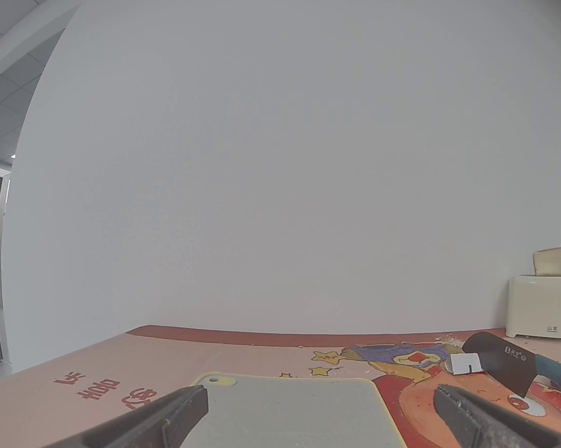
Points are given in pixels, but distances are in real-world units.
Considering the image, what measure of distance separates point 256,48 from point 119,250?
0.741 m

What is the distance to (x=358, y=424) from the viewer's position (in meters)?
0.198

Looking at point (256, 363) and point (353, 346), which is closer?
point (256, 363)

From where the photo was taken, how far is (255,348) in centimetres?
46.8

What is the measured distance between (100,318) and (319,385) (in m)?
0.713

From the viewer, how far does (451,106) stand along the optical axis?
2.087 ft

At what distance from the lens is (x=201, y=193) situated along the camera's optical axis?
2.209 feet

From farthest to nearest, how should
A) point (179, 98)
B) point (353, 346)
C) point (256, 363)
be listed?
point (179, 98) > point (353, 346) > point (256, 363)

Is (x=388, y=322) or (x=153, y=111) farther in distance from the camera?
(x=153, y=111)

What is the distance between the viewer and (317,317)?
0.579 metres

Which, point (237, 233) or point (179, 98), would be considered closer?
point (237, 233)

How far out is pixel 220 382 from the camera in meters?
0.307

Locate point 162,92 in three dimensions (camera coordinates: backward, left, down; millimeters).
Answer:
(-747, 380, -427)

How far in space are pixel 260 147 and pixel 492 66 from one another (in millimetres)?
883

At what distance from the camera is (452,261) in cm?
56.1

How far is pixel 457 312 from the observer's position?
533mm

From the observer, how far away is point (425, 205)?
597mm

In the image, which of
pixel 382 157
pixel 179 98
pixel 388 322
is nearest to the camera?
pixel 388 322

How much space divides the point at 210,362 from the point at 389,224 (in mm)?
517

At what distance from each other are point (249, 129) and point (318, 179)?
0.783 feet

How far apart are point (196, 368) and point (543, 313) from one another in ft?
2.520

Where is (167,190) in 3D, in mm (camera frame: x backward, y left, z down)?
(-688, 316, -102)

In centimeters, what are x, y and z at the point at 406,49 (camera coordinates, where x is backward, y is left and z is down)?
(-68.8, -38.5, -59.8)
